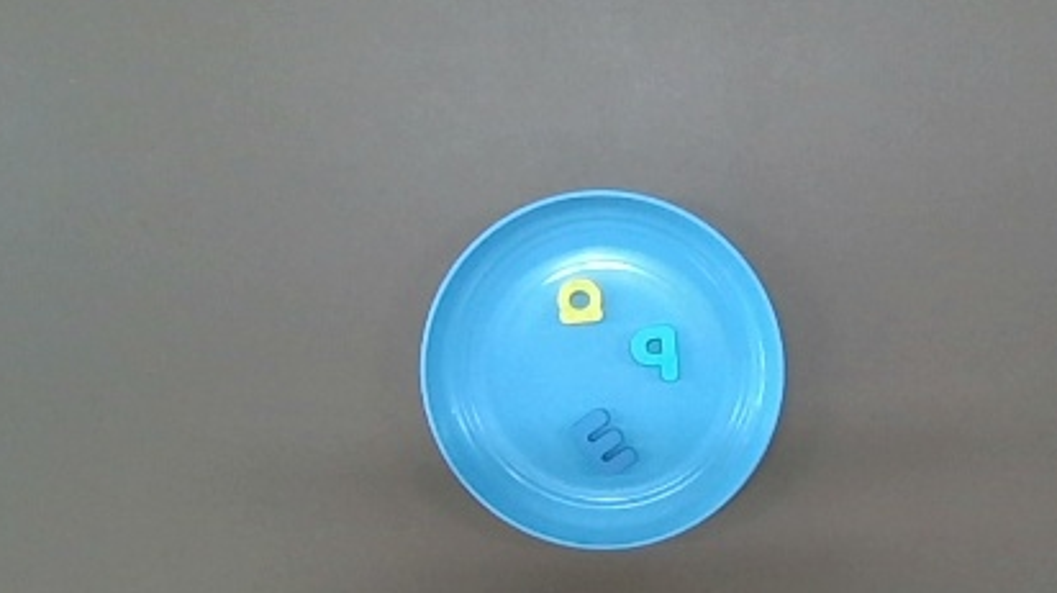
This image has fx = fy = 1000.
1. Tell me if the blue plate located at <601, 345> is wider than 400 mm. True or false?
False
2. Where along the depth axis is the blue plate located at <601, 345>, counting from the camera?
560 mm
